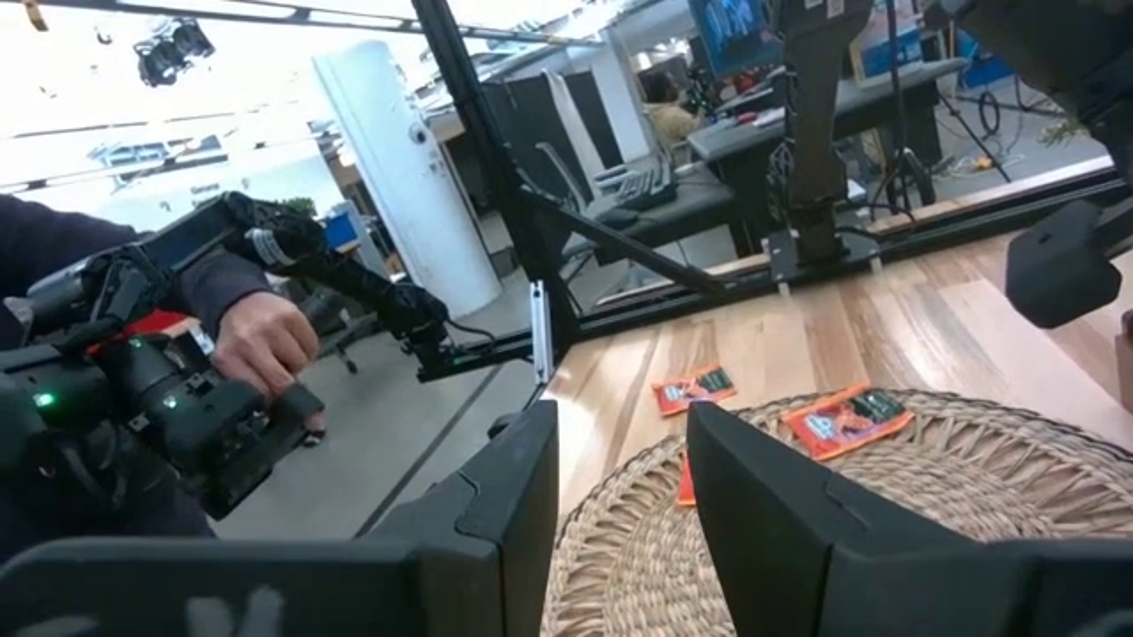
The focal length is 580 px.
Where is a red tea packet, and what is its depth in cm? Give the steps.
Location: (855, 416)
Edge pixels: (801, 439), (896, 400)
Apparent span = √((896 - 801)² + (439 - 400)²) = 103 px
True span ≈ 7.8 cm
Depth = focal length × true span / apparent span = 580 × 7.8 / 103 = 43.9 cm
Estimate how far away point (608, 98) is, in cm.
469.9
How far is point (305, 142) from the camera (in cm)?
438.2
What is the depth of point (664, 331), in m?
0.752
